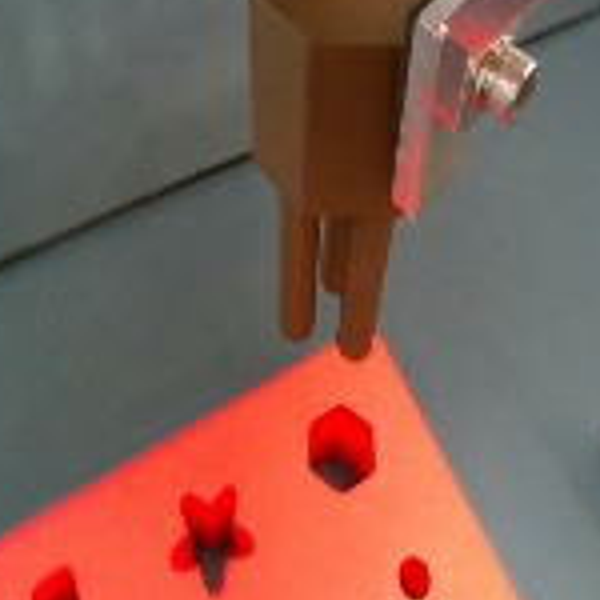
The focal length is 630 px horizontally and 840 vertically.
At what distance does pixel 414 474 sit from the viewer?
0.313 meters

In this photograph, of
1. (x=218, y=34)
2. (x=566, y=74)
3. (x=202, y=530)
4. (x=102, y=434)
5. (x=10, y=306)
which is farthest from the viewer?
(x=566, y=74)

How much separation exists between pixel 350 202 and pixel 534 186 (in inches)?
14.19

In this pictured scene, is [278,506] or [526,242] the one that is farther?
[526,242]

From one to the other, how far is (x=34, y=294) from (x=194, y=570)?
19.3 cm

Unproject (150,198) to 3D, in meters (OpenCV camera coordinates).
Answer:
(-0.106, -0.054, 0.443)

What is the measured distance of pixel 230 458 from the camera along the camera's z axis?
0.313m

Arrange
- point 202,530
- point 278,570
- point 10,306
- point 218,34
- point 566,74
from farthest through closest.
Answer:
point 566,74
point 218,34
point 10,306
point 202,530
point 278,570

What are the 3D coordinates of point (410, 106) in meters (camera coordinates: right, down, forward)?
(0.020, -0.027, 0.113)

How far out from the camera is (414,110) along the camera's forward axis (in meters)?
0.113

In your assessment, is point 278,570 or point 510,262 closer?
point 278,570

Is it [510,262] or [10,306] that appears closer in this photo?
[10,306]

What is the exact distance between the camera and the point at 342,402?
1.074ft

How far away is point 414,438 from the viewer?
0.321m

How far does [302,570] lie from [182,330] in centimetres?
15.3

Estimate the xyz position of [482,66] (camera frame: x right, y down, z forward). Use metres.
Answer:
(0.030, -0.029, 0.102)

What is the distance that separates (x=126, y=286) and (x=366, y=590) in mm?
215

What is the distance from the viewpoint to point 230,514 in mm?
321

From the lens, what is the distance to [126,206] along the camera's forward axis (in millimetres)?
436

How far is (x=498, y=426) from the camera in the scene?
382mm

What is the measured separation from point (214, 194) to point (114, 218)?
0.070 m

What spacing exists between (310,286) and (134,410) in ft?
0.723

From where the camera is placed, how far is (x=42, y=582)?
28.6cm
